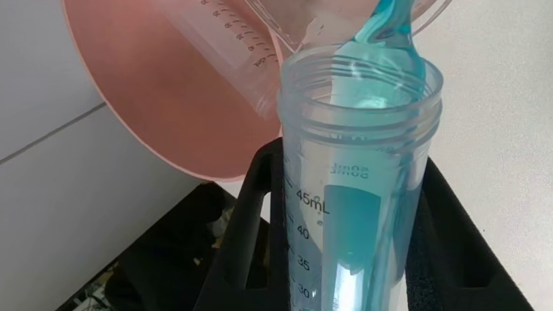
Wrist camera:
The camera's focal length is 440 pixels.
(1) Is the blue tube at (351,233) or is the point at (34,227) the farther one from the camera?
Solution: point at (34,227)
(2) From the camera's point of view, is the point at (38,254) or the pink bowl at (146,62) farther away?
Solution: point at (38,254)
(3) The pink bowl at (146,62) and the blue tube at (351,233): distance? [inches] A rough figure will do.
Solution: 9
